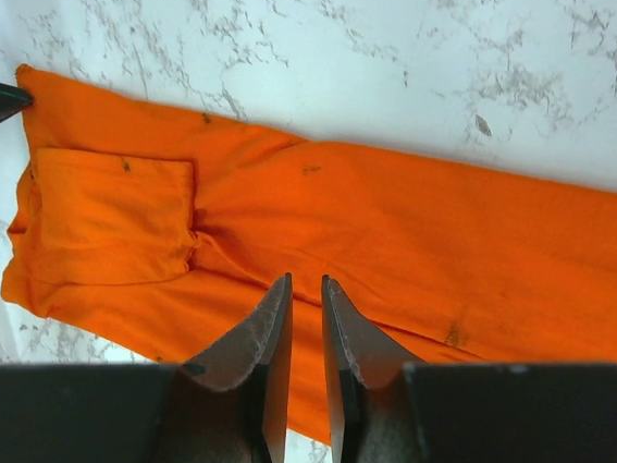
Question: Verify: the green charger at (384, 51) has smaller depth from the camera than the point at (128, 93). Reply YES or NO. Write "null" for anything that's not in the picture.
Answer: null

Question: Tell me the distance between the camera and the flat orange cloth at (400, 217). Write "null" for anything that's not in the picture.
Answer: 10.5 inches

